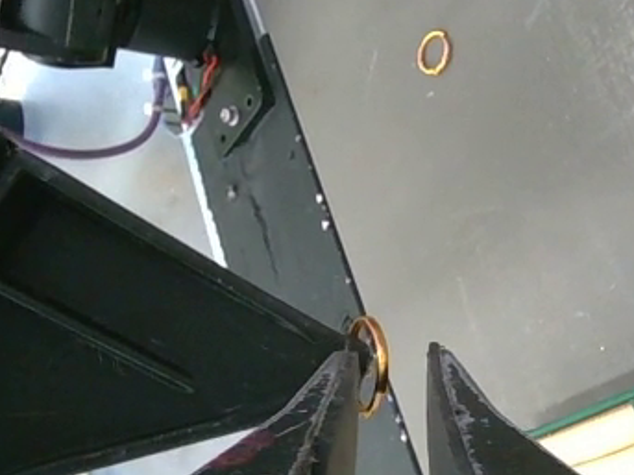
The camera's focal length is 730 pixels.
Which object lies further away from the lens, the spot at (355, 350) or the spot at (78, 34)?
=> The spot at (78, 34) sits farther back.
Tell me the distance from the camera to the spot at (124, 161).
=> Around 27 in.
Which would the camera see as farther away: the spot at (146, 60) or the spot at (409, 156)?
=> the spot at (146, 60)
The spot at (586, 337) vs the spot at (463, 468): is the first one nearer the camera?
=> no
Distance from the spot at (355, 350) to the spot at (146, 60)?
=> Straight line: 21 in.
